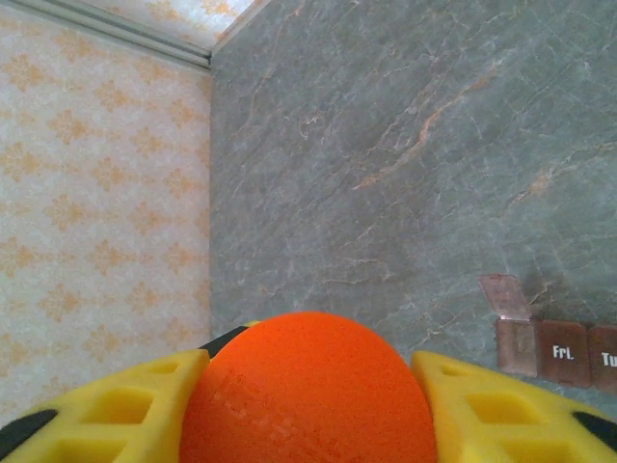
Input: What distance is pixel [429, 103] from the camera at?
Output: 0.345 m
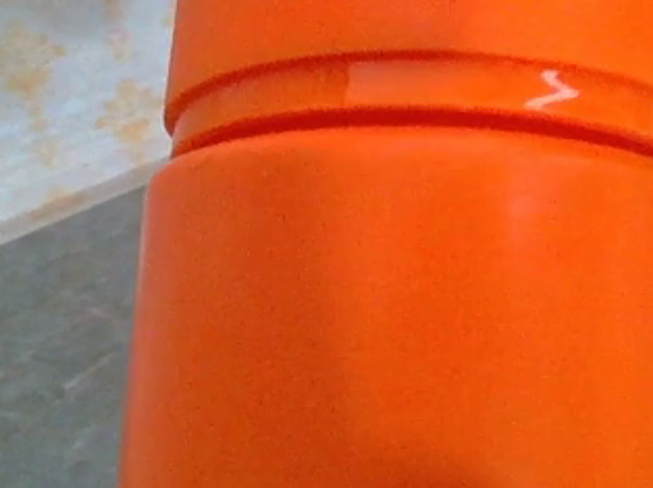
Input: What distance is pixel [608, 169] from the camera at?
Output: 0.053 m
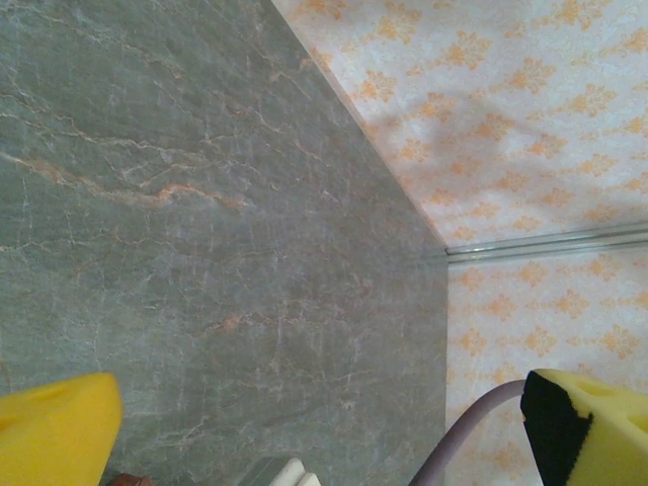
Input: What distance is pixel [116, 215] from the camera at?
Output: 0.254 m
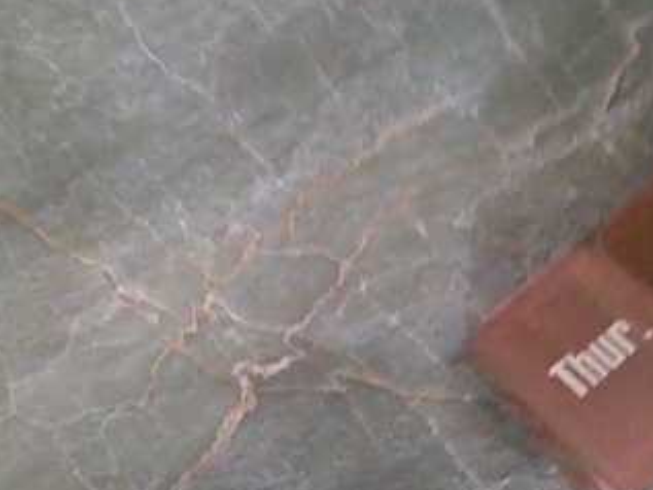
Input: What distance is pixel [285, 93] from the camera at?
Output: 0.169 m
